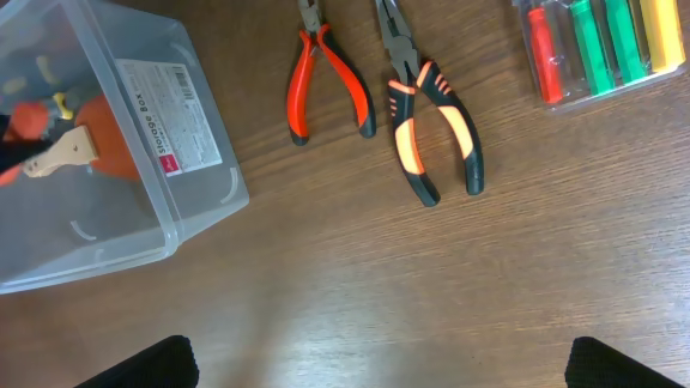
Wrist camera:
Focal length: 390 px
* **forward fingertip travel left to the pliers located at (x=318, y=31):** 0.227 m
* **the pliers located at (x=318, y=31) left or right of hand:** left
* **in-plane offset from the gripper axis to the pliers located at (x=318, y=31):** left: 0.045 m, up: 0.075 m
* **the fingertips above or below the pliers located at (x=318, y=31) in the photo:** below
